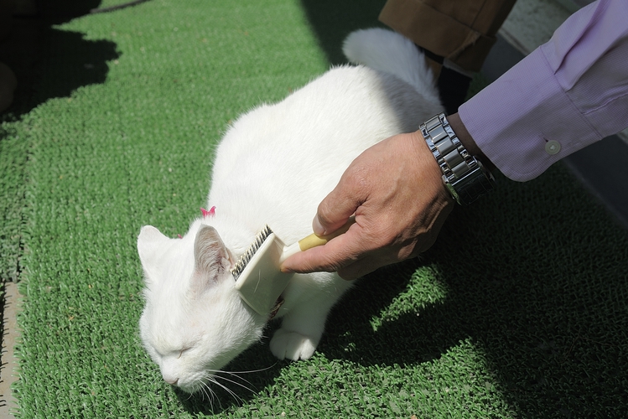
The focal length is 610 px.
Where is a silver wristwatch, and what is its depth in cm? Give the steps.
Pixel: (456, 162)
Edges: (428, 120), (479, 197)
Size in the image = sqrt((479 - 428)**2 + (197 - 120)**2) = 92 px
True size ~ 6.6 cm
Distance from the camera = focal length * true size / size in the image = 610 * 6.6 / 92 = 43.8 cm
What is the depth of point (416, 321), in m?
0.598
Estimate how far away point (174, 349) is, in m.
0.469
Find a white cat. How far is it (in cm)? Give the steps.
Pixel: (281, 199)
Edges: (163, 375), (399, 36)
Size in the image = sqrt((399 - 163)**2 + (375 - 36)**2) = 413 px
True size ~ 38.0 cm
Distance from the camera = focal length * true size / size in the image = 610 * 38.0 / 413 = 56.1 cm
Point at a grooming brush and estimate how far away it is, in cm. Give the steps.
Pixel: (267, 267)
Edges: (240, 295), (354, 217)
Size in the image = sqrt((354 - 240)**2 + (295 - 217)**2) = 138 px
True size ~ 10.6 cm
Distance from the camera = focal length * true size / size in the image = 610 * 10.6 / 138 = 46.9 cm
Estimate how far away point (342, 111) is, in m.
0.604
